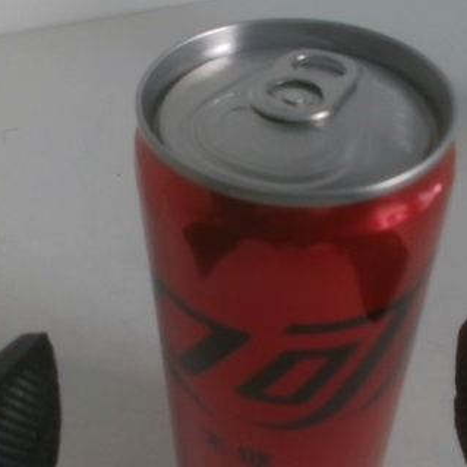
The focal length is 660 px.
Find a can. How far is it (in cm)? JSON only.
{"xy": [294, 233], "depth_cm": 9.7}
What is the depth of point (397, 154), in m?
0.114
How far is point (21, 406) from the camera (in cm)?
10.1
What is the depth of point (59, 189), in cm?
31.6
